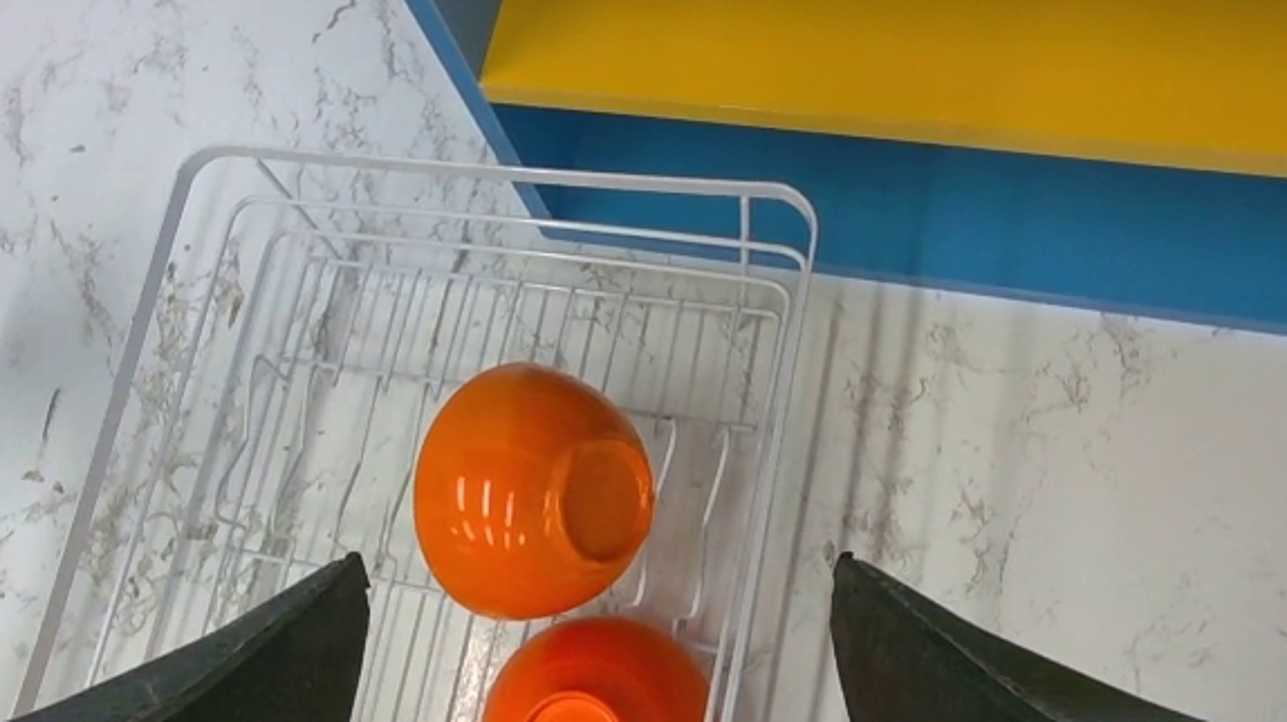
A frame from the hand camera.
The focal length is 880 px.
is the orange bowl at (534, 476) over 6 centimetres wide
yep
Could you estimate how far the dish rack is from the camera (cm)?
52.5 centimetres
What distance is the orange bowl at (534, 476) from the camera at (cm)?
34.8 centimetres
